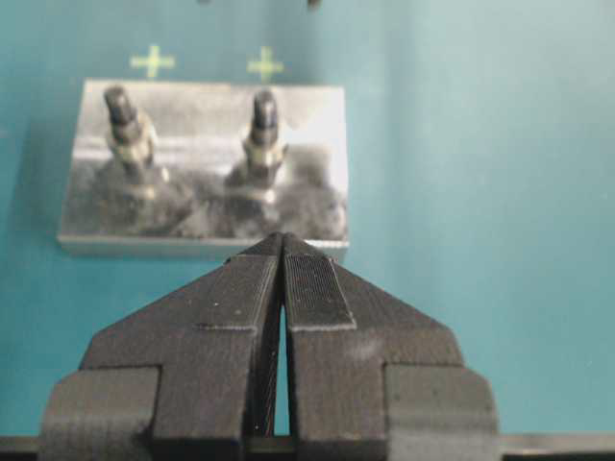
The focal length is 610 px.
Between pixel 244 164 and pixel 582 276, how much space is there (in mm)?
197

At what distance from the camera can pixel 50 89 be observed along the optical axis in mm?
377

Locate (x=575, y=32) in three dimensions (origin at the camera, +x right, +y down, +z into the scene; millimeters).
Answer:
(191, -134, 417)

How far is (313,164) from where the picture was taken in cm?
33.7

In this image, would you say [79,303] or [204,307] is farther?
[79,303]

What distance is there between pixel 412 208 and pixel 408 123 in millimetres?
59

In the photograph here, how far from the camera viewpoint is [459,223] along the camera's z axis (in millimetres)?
349

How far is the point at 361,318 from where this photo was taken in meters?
0.094

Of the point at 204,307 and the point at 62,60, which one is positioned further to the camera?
the point at 62,60

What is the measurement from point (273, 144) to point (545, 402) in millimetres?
190

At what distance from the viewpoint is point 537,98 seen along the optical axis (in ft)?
1.280

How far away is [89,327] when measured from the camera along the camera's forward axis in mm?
313

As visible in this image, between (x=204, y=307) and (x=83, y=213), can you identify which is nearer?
(x=204, y=307)

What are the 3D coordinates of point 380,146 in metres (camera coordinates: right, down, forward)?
(0.050, -0.048, 0.369)

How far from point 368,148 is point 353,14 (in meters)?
0.107

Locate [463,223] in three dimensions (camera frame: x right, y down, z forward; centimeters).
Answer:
(9.5, -0.2, 34.9)

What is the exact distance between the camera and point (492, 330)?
0.322 metres

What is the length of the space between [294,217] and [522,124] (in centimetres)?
16.4

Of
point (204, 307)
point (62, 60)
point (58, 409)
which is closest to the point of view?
point (58, 409)

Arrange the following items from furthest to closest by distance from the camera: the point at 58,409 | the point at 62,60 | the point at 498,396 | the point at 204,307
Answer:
the point at 62,60 > the point at 498,396 > the point at 204,307 > the point at 58,409

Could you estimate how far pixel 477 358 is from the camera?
1.035 ft

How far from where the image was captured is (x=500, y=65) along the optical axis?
40.1 cm

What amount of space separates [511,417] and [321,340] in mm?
251
